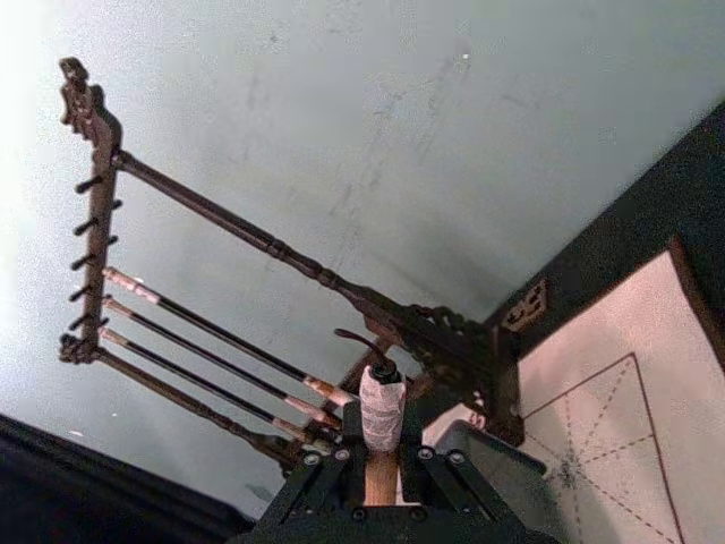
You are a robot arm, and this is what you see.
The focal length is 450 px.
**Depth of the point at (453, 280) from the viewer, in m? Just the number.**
0.431

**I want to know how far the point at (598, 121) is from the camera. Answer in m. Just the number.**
0.308

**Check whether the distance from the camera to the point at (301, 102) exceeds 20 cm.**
Yes

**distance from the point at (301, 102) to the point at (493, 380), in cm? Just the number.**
25.7

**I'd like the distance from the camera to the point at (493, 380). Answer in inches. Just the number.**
12.4

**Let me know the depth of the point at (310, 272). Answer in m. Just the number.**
0.309

